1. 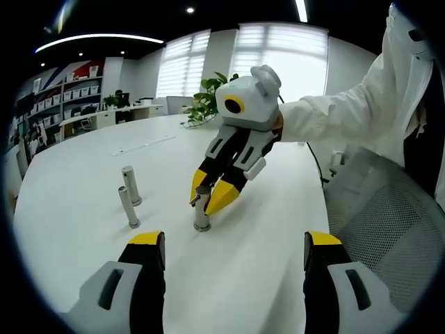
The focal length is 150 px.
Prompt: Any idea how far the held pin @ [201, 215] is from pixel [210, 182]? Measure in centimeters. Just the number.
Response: 4.6

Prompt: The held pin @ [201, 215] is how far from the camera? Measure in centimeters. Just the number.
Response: 18.2

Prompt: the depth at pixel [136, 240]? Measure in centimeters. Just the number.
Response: 7.7

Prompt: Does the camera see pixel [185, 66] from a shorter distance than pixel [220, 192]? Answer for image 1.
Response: No.

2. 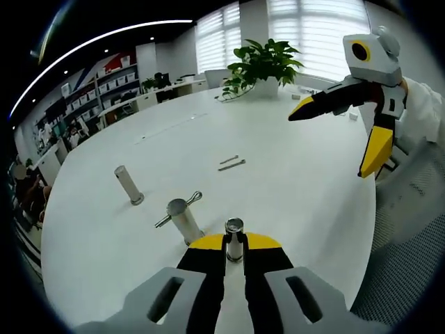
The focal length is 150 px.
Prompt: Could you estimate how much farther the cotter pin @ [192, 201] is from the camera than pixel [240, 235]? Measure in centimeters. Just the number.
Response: 2.3

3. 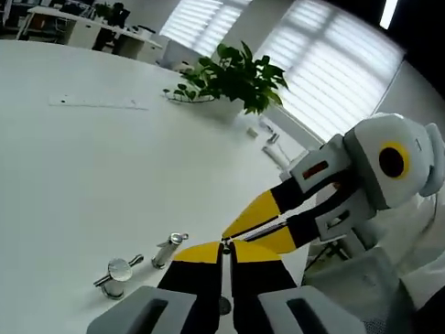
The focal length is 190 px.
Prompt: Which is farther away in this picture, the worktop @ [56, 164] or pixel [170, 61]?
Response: pixel [170, 61]

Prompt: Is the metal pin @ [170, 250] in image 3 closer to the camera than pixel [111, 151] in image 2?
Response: Yes.

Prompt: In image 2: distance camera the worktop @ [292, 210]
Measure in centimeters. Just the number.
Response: 18.1

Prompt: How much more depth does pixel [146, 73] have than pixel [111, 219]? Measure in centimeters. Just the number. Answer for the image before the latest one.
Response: 332.1

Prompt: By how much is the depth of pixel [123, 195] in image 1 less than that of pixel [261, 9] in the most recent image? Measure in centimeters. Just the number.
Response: 200.7

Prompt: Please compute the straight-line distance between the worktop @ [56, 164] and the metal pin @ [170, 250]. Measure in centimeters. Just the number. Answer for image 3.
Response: 20.7

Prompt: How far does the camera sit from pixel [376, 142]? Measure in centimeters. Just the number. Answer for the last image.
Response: 10.6

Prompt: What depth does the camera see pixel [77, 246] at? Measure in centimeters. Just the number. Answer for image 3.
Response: 15.5

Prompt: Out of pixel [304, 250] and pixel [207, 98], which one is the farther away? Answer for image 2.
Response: pixel [207, 98]

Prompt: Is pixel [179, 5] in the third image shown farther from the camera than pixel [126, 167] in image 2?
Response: Yes.

